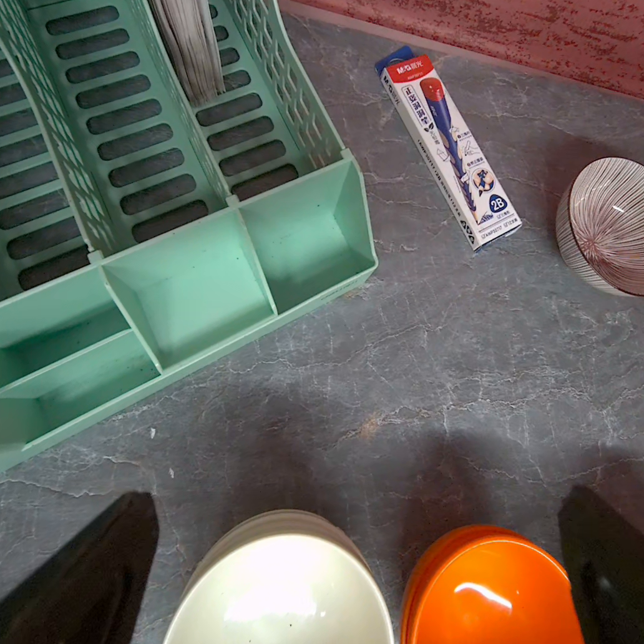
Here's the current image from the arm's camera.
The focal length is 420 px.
L/R offset to the mint-green plastic file rack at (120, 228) from the tips?

About 17.7 cm left, I think.

What planar nudge makes the fingers point straight at the round orange bowl at (487, 590)?

I'd say 8.5 cm right and 20.9 cm down.

How far in front of the end effector tip, along its axis, is the round orange bowl at (487, 590)?

9.4 cm.

Looking at this photo, what's the depth of the mint-green plastic file rack?

31.7 cm, roughly.

